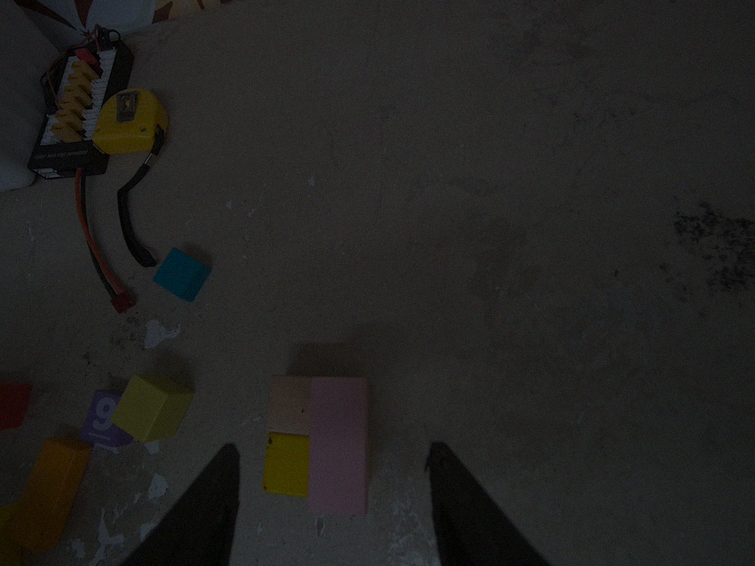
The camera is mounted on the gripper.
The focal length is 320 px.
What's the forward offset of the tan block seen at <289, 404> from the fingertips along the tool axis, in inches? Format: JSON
{"answer_in": 2.9}
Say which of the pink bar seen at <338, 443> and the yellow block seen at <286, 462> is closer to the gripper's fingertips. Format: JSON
{"answer": "pink bar"}
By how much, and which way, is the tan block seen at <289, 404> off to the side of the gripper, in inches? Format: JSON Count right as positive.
{"right_in": -0.9}
